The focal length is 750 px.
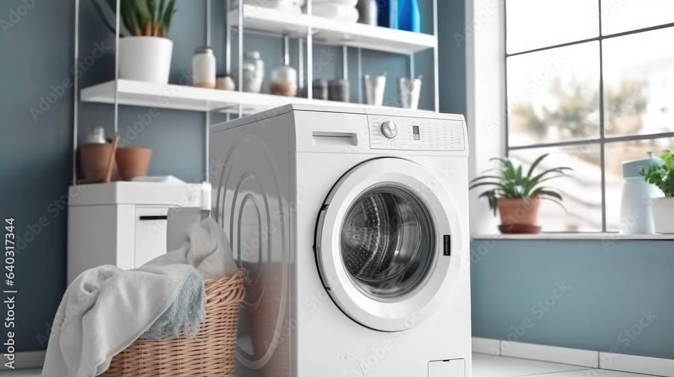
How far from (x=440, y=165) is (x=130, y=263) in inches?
49.8

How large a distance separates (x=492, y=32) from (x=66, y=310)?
8.89 feet

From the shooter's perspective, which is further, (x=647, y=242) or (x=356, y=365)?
(x=647, y=242)

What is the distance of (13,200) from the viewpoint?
117 inches

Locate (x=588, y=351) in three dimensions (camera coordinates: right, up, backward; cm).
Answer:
(105, -68, -311)

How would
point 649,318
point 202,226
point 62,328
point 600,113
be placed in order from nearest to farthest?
point 62,328 < point 202,226 < point 649,318 < point 600,113

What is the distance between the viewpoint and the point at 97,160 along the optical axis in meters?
2.94

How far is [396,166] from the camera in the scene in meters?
2.14

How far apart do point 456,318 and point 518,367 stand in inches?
39.4

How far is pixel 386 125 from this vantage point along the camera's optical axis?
217cm

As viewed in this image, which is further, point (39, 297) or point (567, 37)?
point (567, 37)

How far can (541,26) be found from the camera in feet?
12.4

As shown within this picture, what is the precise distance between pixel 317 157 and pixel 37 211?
1506 millimetres

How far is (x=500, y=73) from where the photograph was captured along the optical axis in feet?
12.8

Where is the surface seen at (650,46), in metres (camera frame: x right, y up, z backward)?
(1.39, 0.63, -3.34)

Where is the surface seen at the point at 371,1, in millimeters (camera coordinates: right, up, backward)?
(169, 926, -3709)

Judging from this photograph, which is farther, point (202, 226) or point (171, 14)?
point (171, 14)

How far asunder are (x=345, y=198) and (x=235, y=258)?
0.57 meters

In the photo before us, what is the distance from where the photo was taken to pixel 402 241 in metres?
2.25

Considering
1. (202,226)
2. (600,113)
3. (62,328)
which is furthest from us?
(600,113)

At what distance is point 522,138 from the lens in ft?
12.5

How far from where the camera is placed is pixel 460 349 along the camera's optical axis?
2.26 m

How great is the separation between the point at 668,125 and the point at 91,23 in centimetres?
251
